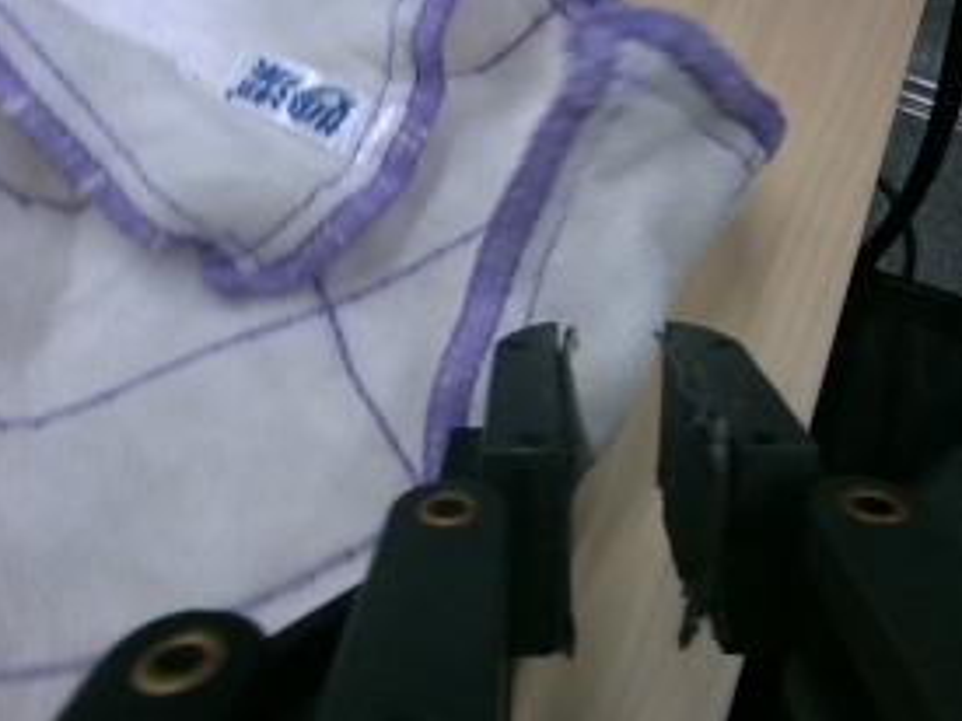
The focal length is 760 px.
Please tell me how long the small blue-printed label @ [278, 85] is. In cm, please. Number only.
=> 3
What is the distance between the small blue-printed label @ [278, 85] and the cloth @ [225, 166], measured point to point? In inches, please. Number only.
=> 1
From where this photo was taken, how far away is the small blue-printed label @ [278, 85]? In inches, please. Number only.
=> 6
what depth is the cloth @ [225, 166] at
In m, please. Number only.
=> 0.14
